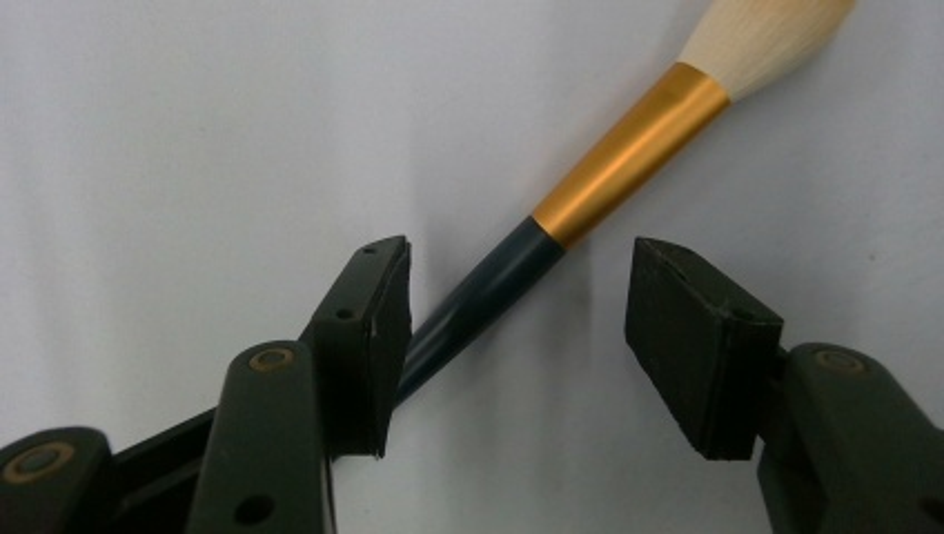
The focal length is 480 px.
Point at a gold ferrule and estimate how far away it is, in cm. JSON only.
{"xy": [686, 99], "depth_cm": 10.2}
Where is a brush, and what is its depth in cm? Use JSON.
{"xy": [755, 38], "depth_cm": 9.6}
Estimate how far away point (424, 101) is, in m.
0.117
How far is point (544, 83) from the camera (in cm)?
11.3
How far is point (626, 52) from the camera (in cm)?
11.0
